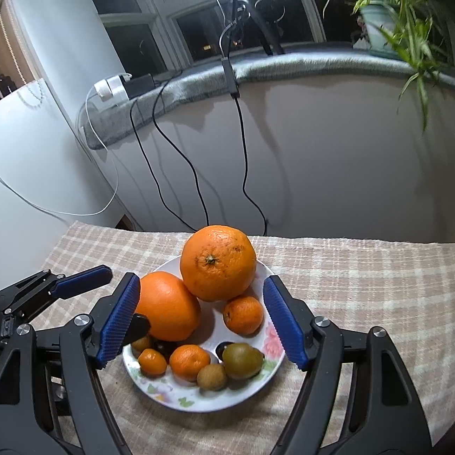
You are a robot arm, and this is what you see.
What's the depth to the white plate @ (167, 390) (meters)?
0.153 m
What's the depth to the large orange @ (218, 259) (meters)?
0.178 m
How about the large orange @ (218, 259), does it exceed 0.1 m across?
no
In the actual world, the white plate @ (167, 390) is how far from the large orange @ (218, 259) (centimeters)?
13.5 cm
